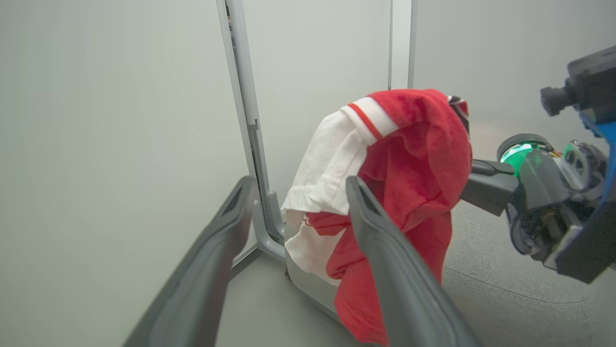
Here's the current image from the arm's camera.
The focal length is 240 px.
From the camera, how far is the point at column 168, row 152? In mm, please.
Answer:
553
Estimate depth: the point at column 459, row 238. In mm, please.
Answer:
377
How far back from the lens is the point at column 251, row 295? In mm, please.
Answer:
730
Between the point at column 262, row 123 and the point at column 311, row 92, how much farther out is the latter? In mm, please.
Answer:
158
